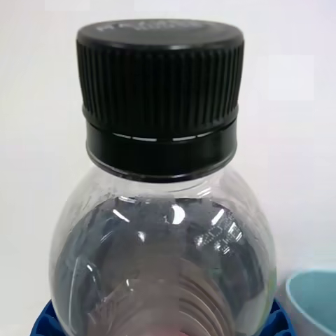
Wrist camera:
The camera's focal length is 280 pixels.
Quick one: depth of the surface at 168,11, in millimetres? A rough figure will do.
Answer: 324 millimetres
between the surface at 282,89 and the surface at 297,316 which is further from camera
Answer: the surface at 282,89
At what distance from the camera does the surface at 241,162 appear, in millimetres? A rough figure will do.
Answer: 366 millimetres
Give me the depth of the surface at 23,250. Use millimetres. A rough figure will do.
Answer: 363 millimetres
Looking at this photo, what's the depth of the surface at 274,233, in millimetres? A rough figure will do.
Answer: 381 millimetres
Let me check the distance from the surface at 297,316 to the surface at 274,233. Use millimetres. A rough figure will do.
Answer: 112 millimetres
What's the camera's distance to the surface at 298,247, in millimetres? A rough figure will do.
Answer: 386 millimetres
How far are the surface at 168,11 and the surface at 282,89 from each other, in millimetres? A rough figure will do.
Answer: 166 millimetres
